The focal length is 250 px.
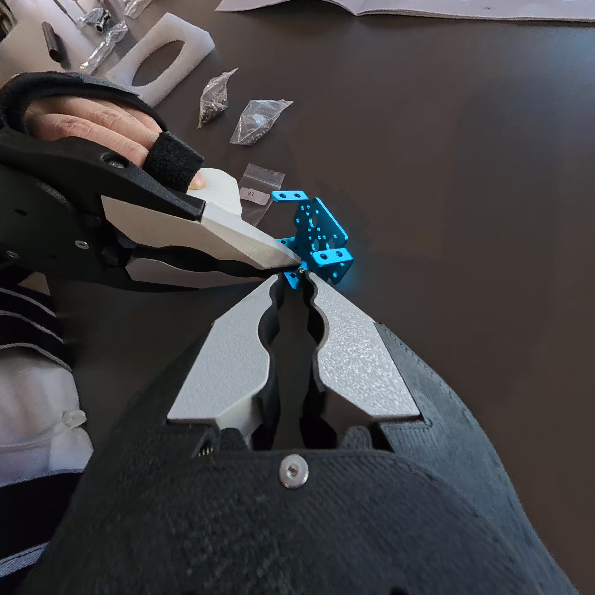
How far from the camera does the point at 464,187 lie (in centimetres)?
15.0

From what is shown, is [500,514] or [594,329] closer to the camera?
[500,514]

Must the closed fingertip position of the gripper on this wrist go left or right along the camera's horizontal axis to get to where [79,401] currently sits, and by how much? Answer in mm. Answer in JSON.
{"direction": "left", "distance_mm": 168}

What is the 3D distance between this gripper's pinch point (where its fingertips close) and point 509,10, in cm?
24.0

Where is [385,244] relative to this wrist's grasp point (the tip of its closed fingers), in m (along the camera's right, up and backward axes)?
(0.056, 0.020, -0.002)

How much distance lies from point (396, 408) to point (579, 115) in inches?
7.95

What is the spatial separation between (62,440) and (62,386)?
45mm

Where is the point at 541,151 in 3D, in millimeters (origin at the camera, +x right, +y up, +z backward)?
(139, 83, -142)

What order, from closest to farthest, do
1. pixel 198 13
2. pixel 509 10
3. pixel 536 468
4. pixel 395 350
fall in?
pixel 395 350
pixel 536 468
pixel 509 10
pixel 198 13

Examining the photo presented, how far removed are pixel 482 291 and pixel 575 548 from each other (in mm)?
106

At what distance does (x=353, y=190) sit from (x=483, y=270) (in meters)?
0.094

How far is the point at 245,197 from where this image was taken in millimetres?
202

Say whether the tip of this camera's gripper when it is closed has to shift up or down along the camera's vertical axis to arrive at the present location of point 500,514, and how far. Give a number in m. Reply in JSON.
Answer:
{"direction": "down", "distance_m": 0.054}

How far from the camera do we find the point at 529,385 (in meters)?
0.115

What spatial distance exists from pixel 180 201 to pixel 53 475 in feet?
0.561

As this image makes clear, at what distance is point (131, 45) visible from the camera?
1.183 feet

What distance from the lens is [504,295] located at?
128 millimetres

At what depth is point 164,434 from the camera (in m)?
0.060

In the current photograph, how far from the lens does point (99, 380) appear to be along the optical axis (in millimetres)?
195

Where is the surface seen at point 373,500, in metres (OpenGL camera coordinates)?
(0.014, -0.038, -0.046)

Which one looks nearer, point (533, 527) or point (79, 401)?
point (533, 527)

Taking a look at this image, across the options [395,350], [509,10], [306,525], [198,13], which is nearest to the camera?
[306,525]

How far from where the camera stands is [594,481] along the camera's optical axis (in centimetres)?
10.0

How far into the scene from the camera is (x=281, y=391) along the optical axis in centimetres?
15.0

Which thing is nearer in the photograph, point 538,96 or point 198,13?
point 538,96

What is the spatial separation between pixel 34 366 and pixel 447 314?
11.07 inches

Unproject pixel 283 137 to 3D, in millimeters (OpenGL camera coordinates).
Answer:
(-12, 134, -209)
